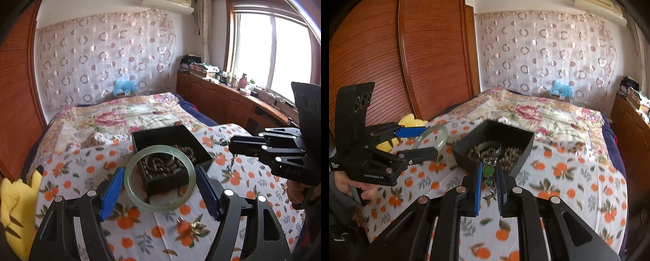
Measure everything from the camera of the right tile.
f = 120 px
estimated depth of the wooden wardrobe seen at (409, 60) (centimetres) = 63.6
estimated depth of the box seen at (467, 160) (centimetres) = 21.9
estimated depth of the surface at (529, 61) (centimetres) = 161.9
